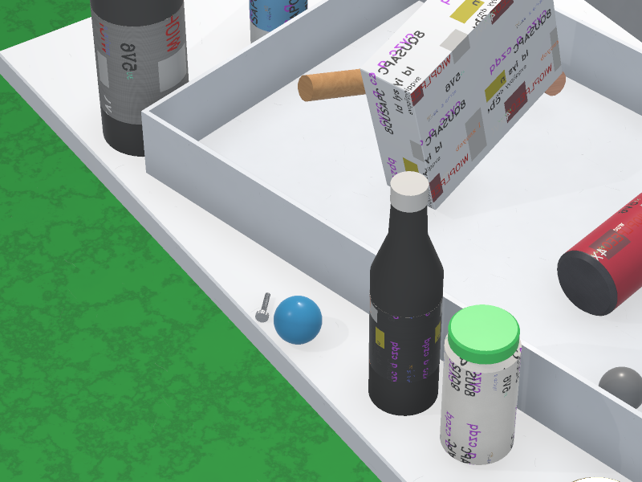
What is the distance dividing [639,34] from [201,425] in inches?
37.54

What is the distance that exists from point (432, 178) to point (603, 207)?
0.581 feet

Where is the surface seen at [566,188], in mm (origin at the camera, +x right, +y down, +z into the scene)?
(234, -50, 1921)

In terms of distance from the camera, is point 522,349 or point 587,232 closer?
point 522,349

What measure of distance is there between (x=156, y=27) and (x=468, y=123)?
0.992 ft

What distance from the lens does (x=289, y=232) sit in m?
1.82

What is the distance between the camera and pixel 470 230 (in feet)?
6.16

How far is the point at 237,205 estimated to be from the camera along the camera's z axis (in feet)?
6.11

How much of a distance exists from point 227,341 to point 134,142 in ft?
3.74

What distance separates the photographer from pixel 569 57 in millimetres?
2036

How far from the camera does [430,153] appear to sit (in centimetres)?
181.7

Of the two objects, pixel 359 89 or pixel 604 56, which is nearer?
pixel 359 89

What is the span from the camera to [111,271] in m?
3.19

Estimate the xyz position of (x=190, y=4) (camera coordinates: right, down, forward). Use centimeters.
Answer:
(-14.0, -25.4, 215.9)

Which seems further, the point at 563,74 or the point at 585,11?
the point at 585,11

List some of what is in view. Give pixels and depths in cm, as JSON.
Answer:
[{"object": "ball", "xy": [623, 385], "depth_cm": 167.3}]

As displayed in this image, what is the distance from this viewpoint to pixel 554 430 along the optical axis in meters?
1.69

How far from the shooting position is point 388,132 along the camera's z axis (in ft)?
5.99
